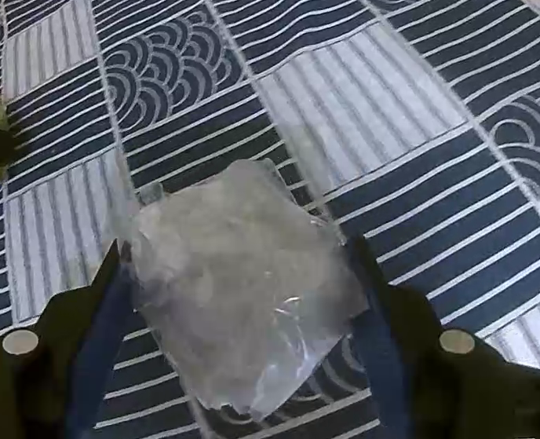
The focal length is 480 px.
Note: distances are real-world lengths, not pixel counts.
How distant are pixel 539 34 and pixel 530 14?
0.049ft

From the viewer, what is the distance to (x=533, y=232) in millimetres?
164

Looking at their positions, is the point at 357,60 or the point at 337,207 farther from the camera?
the point at 357,60

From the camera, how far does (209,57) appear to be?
24.0 centimetres

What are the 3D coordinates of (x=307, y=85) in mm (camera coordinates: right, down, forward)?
(18, -61, 217)

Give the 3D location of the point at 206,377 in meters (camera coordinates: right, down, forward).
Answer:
(-0.013, 0.035, 0.101)

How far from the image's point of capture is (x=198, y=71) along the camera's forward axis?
239mm

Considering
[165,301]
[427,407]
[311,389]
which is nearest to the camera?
[427,407]

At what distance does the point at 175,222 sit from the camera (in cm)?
10.8

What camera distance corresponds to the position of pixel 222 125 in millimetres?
219

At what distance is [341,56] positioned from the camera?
0.22m

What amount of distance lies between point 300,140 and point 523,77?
0.353 ft

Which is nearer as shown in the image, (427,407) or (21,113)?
(427,407)

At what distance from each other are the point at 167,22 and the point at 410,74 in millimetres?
146

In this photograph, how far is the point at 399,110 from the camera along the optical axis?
0.20m

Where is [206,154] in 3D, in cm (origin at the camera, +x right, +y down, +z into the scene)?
(-2.8, -2.9, 21.4)

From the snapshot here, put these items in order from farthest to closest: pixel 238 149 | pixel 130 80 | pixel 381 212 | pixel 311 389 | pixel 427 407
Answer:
pixel 130 80
pixel 238 149
pixel 381 212
pixel 311 389
pixel 427 407

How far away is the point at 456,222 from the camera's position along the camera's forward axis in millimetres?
174

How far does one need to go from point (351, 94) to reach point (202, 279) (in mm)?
138

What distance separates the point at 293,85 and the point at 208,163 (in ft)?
0.18

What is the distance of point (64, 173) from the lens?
0.23m

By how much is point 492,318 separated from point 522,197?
4.9cm
